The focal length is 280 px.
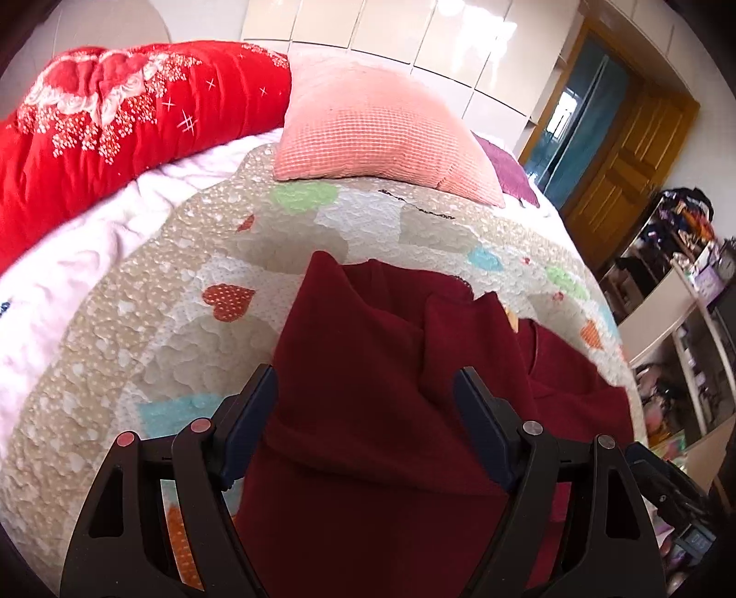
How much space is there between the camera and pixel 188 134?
0.980 ft

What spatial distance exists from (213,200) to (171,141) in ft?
0.433

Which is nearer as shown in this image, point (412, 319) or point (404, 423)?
point (404, 423)

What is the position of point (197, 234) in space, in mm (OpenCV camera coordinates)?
(-175, -70, 255)

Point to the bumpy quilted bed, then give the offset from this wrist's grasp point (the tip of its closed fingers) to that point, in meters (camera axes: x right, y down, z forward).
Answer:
(184, 322), offset (-0.143, -0.018, 0.062)

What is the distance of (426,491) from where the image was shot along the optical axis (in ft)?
0.493

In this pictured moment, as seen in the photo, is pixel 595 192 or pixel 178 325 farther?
pixel 595 192

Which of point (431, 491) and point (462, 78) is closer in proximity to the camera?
point (431, 491)

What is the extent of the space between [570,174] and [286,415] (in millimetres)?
3429

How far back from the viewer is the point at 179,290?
0.683 feet

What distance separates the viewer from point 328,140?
33.0 centimetres

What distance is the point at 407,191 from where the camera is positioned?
41.3cm

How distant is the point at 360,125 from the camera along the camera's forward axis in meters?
0.334

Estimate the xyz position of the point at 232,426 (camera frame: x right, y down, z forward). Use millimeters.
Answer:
(-39, 38, 73)

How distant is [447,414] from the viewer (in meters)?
0.184

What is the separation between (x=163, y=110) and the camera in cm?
23.9

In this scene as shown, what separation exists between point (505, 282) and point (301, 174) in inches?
11.89

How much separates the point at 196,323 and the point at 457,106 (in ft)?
6.351
